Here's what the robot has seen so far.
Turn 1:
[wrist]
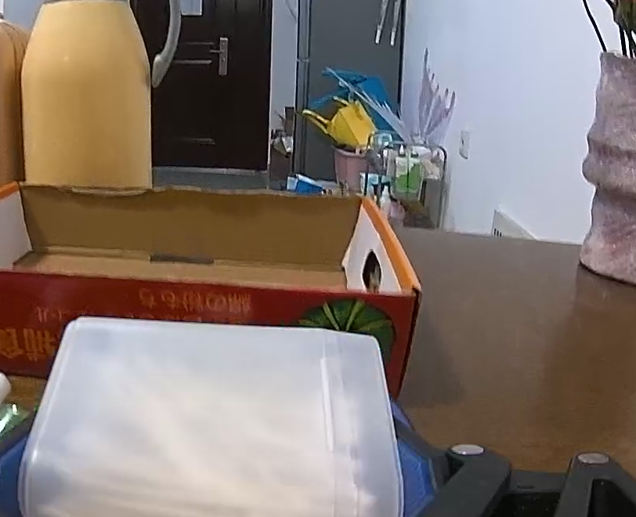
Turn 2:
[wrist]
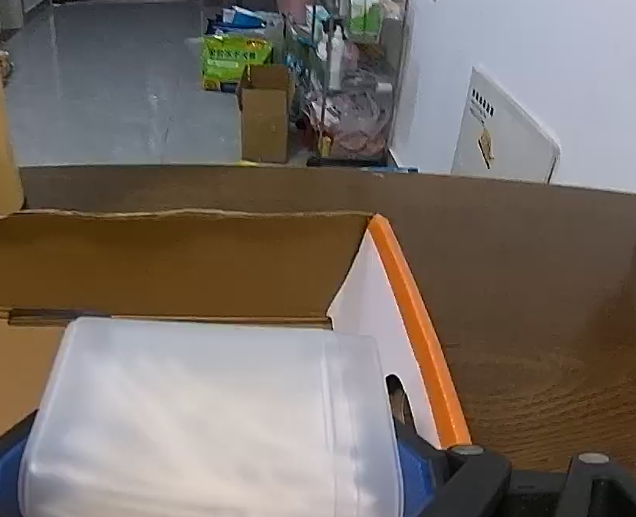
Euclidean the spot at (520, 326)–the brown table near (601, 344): 5.9 centimetres.
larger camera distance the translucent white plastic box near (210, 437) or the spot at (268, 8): The spot at (268, 8).
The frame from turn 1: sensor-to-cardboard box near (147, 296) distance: 29.4 centimetres.
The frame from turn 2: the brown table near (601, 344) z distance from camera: 33.8 centimetres.
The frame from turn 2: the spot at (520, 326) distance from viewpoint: 34.1 centimetres.
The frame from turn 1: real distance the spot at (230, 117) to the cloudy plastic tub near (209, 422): 479.3 centimetres.
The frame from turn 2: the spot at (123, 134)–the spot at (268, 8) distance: 99.3 centimetres.
